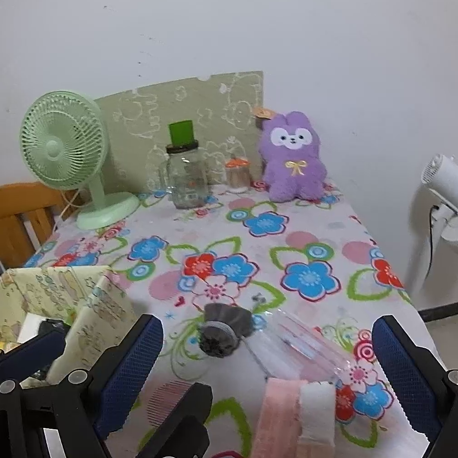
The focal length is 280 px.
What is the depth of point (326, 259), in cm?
41.7
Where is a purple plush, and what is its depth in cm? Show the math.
Position in the image: (295, 172)
Edges: (265, 162), (318, 153)
Size in pixels = √((318 − 265)² + (162 − 153)²) = 54 px
Real size ≈ 11.7 cm
Depth = focal length × real size ÷ size in pixels = 280 × 11.7 ÷ 54 = 60.7 cm
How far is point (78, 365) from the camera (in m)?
0.177
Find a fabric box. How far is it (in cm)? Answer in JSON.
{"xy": [98, 332], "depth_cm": 21.7}
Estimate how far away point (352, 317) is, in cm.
31.4
